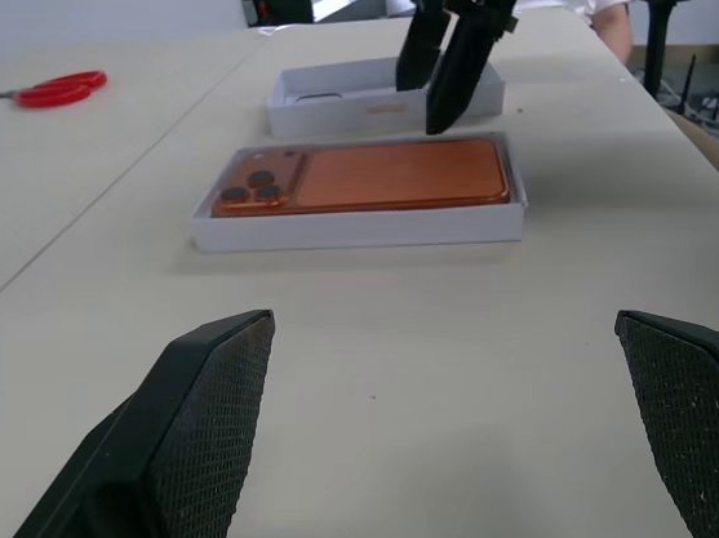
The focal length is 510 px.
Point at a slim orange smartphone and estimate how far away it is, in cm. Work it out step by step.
Position in the image: (425, 173)
Opposite edges: (223, 184), (506, 170)
Span in the image = √((506 − 223)² + (184 − 170)²) = 283 px
Actual span ≈ 15.5 cm
Distance from the camera = focal length × actual span / span in the image = 510 × 15.5 / 283 = 27.9 cm
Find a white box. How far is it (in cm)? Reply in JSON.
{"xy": [310, 89], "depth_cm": 46.2}
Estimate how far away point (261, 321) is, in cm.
9.6
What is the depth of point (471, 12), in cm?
27.6
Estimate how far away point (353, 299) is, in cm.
23.0
